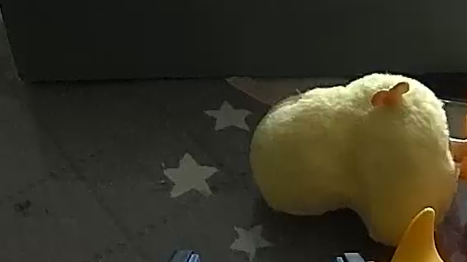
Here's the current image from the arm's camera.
Operator: Is the yellow plush chick lost if only the left half of the frame is kept?
Robot: yes
Operator: If the yellow plush chick had to be moved to sit on the centre marker, should it go left or right?
Robot: left
